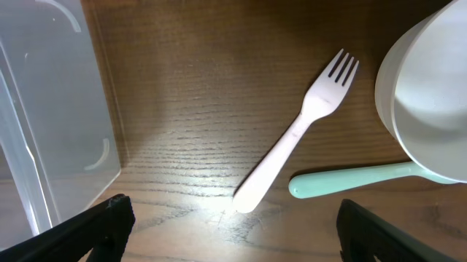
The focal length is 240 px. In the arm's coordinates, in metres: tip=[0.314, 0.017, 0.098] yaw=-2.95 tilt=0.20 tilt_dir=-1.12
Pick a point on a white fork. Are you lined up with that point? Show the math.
White fork: at (296, 135)
Where the gripper would land: (238, 139)
Gap right in the image ≈ 0.048 m
Gap up in the image ≈ 0.006 m
Image right, in the arm's axes = (cos(yaw), sin(yaw)) = (cos(-2.95), sin(-2.95)) = (-0.982, -0.190)
Image up, in the arm's axes = (-sin(yaw), cos(yaw)) = (0.190, -0.982)
Move = gap right × image right + gap up × image up = 0.048 × (-0.982, -0.190) + 0.006 × (0.190, -0.982) = (-0.046, -0.015) m
Target = tip + move = (0.314, 0.017) + (-0.046, -0.015) = (0.268, 0.002) m
Length of the move = √((-0.046)² + (-0.015)²) = 0.048 m
Lined up (within 0.02 m)? 0.048 ≥ 0.02, so no
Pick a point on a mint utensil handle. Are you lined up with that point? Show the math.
Mint utensil handle: at (350, 180)
Where the gripper would land: (238, 139)
Gap right in the image ≈ 0.096 m
Gap up in the image ≈ -0.033 m
Image right, in the arm's axes = (cos(yaw), sin(yaw)) = (cos(-2.95), sin(-2.95)) = (-0.982, -0.190)
Image up, in the arm's axes = (-sin(yaw), cos(yaw)) = (0.190, -0.982)
Move = gap right × image right + gap up × image up = 0.096 × (-0.982, -0.190) + (-0.033) × (0.190, -0.982) = (-0.101, 0.014) m
Target = tip + move = (0.314, 0.017) + (-0.101, 0.014) = (0.213, 0.031) m
Length of the move = √((-0.101)² + 0.014²) = 0.102 m
Lined up (within 0.02 m)? 0.102 ≥ 0.02, so no
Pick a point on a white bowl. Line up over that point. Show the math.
White bowl: at (427, 94)
Where the gripper would land: (238, 139)
Gap right in the image ≈ 0.145 m
Gap up in the image ≈ 0.041 m
Image right, in the arm's axes = (cos(yaw), sin(yaw)) = (cos(-2.95), sin(-2.95)) = (-0.982, -0.190)
Image up, in the arm's axes = (-sin(yaw), cos(yaw)) = (0.190, -0.982)
Move = gap right × image right + gap up × image up = 0.145 × (-0.982, -0.190) + 0.041 × (0.190, -0.982) = (-0.135, -0.068) m
Target = tip + move = (0.314, 0.017) + (-0.135, -0.068) = (0.179, -0.051) m
Length of the move = √((-0.135)² + (-0.068)²) = 0.151 m
Lined up already (within 0.02 m)? 0.151 ≥ 0.02, so no
